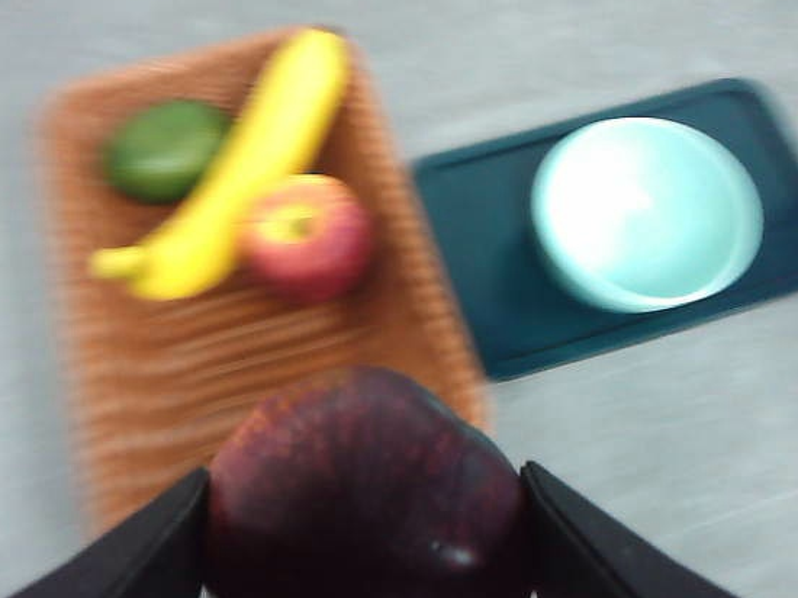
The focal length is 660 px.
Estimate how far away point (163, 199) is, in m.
0.41
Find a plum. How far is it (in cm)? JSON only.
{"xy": [370, 529], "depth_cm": 9.1}
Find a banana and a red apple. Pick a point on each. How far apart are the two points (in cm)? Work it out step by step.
Banana: at (243, 158), depth ≈ 38.0 cm
Red apple: at (308, 235), depth ≈ 34.9 cm
Difference across the image ≈ 6.3 cm
Depth difference = 38.0 − 34.9 = 3.1 cm
Distance = √(difference across the image² + depth difference²) = √(6.3² + 3.1²) = 7.0 cm
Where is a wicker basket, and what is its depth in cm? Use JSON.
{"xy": [141, 399], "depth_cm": 36.6}
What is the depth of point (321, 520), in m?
0.09
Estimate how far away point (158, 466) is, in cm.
35.9
